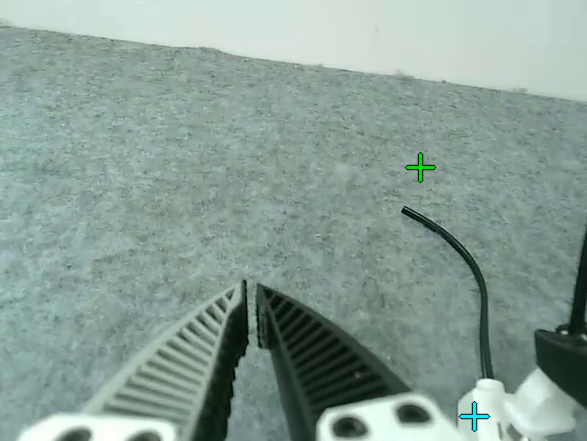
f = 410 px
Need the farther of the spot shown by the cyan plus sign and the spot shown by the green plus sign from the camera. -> the spot shown by the green plus sign
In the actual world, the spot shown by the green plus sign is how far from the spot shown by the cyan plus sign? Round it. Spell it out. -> eighteen centimetres
